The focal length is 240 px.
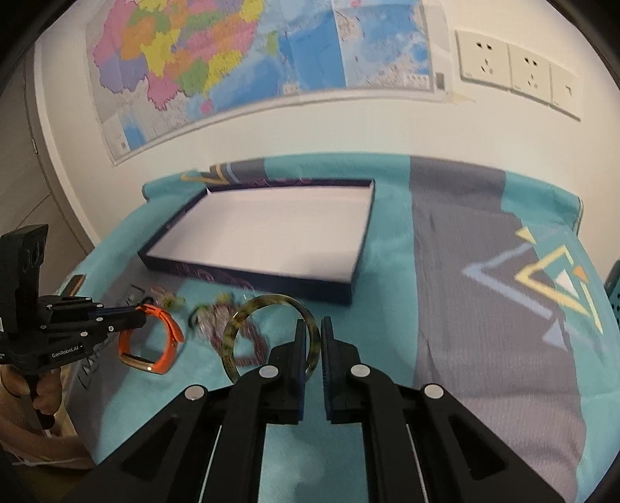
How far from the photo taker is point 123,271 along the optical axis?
0.992 feet

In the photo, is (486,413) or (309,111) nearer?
(486,413)

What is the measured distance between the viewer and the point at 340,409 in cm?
6.6

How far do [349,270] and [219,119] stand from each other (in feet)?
1.309

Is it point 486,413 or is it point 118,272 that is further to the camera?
point 118,272

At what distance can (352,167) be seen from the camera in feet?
1.182

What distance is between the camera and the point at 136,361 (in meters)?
0.152

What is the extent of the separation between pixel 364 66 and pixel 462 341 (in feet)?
1.229

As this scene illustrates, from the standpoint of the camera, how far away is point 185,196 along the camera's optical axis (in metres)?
0.496

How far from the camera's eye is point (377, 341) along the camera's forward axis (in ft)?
0.560

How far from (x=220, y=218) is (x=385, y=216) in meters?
0.245

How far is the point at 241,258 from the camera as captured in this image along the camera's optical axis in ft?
0.883

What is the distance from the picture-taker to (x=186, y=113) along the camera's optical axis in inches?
14.96

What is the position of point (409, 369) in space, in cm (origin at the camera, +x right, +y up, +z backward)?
(7.0, -7.3, -14.9)

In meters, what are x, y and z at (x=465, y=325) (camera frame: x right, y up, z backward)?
(0.126, -0.048, -0.161)

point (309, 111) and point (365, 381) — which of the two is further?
point (309, 111)

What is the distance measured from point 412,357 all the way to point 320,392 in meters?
0.071
